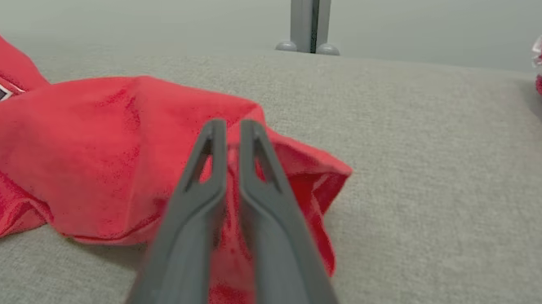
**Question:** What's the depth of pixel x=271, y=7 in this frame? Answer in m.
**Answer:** Approximately 0.637 m.

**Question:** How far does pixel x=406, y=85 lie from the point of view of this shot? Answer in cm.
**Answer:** Approximately 33.5 cm.

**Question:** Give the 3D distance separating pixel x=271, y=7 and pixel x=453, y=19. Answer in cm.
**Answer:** Approximately 27.7 cm.

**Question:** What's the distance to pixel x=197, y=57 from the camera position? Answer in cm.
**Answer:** Approximately 37.5 cm.

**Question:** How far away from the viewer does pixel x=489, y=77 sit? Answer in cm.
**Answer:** Approximately 34.9 cm.

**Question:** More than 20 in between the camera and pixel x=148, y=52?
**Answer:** No.

